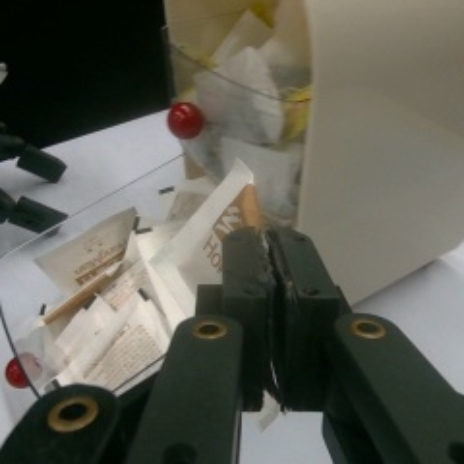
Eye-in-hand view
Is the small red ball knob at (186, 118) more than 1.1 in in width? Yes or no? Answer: No.
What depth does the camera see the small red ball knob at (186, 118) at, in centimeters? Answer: 19.2
